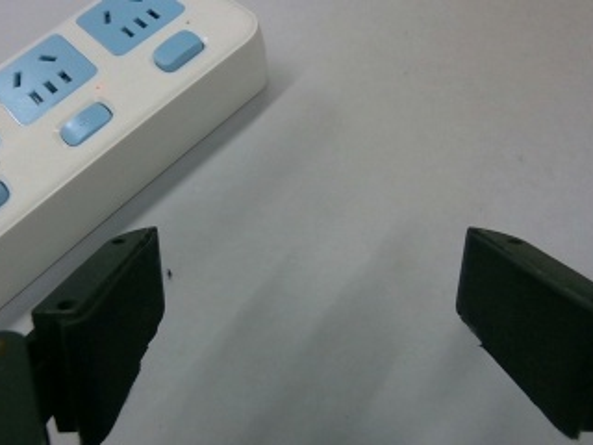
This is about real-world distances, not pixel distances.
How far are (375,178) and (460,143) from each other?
36 mm

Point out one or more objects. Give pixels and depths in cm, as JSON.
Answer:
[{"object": "power strip", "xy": [63, 119], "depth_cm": 13.7}]

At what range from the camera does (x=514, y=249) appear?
3.27 inches

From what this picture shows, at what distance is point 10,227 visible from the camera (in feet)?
0.398

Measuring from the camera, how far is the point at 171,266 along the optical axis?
0.143 meters

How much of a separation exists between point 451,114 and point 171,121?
0.355 feet

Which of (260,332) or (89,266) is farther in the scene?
(260,332)

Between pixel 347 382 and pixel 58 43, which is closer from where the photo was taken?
pixel 347 382

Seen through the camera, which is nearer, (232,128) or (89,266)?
(89,266)

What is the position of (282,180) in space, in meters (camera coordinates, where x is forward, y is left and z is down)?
(0.155, 0.006, -0.016)

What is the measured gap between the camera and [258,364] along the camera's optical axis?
127mm

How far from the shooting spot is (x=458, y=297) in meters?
0.097

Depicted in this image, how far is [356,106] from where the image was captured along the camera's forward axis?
0.548 ft

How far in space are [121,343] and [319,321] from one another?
7.2 centimetres

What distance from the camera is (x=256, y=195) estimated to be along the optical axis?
0.153 m

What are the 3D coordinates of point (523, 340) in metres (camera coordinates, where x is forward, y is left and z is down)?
(0.078, -0.043, 0.023)

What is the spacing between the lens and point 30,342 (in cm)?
6.2
